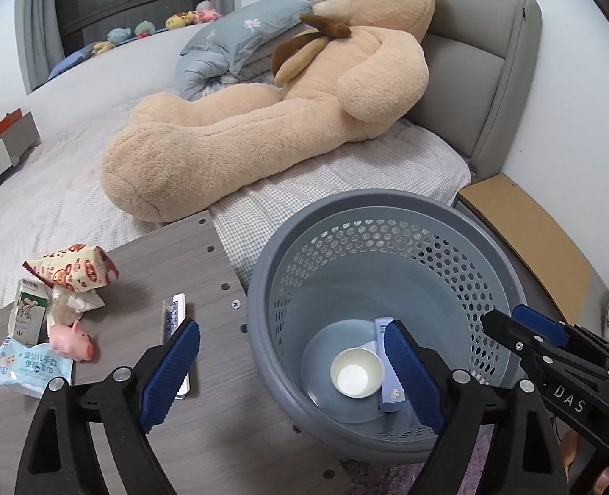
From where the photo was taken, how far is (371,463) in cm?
11.8

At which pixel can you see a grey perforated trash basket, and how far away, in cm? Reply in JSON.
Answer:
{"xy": [381, 218], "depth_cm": 29.6}

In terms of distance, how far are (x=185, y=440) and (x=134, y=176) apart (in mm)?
328

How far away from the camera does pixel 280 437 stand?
14.5 centimetres

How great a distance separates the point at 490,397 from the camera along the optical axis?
5.8cm

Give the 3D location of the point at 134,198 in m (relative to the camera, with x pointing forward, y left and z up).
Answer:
(0.316, 0.247, 0.073)

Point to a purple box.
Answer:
[389, 370]

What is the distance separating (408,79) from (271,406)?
0.574m

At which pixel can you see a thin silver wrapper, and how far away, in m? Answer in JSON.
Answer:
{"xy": [174, 312], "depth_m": 0.191}

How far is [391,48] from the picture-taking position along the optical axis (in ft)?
1.404

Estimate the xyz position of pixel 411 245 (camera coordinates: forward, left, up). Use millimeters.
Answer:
(311, -136, 3)

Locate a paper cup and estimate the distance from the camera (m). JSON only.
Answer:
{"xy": [356, 371], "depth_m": 0.355}

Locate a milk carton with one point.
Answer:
(29, 312)

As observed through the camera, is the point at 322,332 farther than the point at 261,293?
Yes

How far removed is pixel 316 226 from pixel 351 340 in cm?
23.1

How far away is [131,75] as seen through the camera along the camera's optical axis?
1.038 meters

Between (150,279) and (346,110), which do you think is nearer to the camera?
(150,279)

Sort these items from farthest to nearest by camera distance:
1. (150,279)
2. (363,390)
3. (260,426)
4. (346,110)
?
(346,110) → (363,390) → (150,279) → (260,426)

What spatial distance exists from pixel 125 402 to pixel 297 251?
0.711ft

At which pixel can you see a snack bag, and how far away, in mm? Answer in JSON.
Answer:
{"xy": [74, 265], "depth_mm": 155}

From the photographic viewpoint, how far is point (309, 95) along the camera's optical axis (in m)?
0.573

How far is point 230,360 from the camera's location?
0.600 ft

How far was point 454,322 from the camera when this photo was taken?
0.940ft
